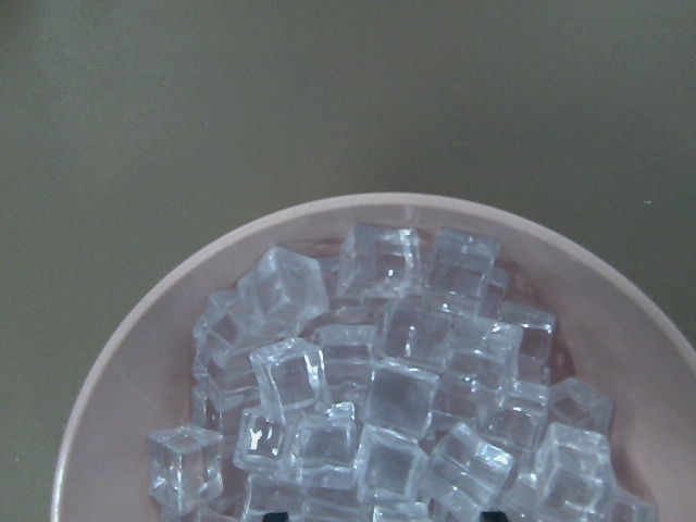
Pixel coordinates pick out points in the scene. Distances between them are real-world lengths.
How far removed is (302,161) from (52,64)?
14.3 centimetres

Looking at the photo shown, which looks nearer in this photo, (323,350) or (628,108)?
(323,350)

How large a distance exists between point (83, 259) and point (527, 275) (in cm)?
21.4

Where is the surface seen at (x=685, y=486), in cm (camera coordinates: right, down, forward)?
(10.4, 6.9, 15.5)

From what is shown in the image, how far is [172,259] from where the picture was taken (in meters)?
0.254

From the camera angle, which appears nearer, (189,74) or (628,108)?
(628,108)

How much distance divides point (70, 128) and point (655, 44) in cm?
28.9

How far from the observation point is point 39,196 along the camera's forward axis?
0.261 metres

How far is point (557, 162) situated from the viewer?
236mm

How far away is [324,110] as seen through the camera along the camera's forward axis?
0.814 feet

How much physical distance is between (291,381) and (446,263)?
0.228 ft

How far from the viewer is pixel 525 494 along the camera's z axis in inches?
6.78

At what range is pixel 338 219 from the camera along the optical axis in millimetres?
157

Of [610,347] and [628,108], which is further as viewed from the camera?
[628,108]

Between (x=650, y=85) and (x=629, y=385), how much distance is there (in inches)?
5.77

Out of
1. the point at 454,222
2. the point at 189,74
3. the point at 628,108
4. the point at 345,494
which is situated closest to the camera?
the point at 454,222

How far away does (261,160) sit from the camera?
250 millimetres

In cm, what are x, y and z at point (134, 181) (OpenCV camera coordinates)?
(-10.9, -4.2, 25.6)

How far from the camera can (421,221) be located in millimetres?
158

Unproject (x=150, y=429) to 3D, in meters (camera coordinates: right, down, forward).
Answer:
(-0.073, 0.061, 0.186)

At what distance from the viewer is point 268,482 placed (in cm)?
18.7

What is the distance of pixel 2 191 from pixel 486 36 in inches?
10.14

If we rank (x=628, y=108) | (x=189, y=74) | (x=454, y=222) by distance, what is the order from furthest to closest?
(x=189, y=74)
(x=628, y=108)
(x=454, y=222)
